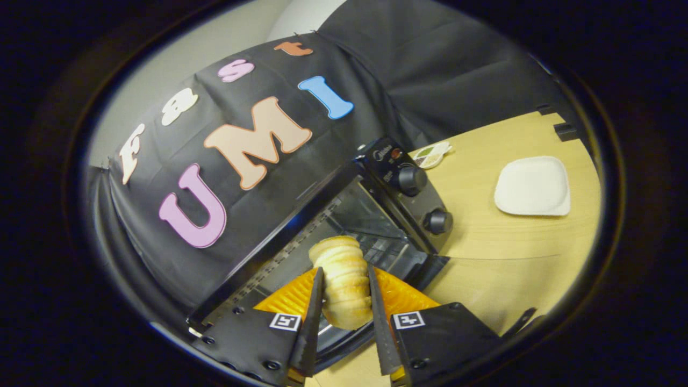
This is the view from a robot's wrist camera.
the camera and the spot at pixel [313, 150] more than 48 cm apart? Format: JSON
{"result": true}
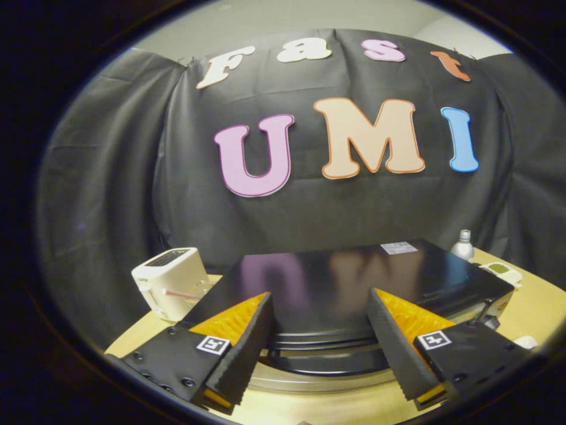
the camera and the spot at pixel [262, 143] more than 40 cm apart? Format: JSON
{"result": true}
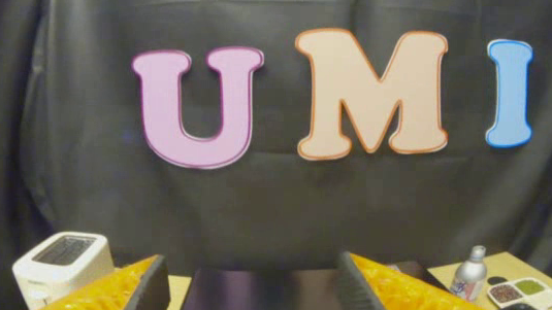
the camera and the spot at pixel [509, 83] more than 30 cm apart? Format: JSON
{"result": true}
